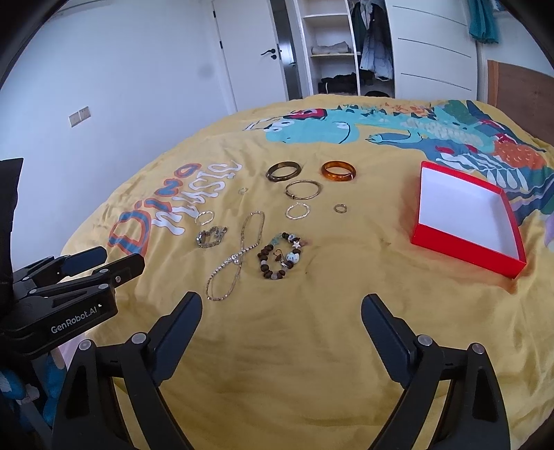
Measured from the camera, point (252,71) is one hundred sixty-eight centimetres away.
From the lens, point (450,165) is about thirty-eight centimetres away.
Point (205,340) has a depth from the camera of twenty-one centimetres.
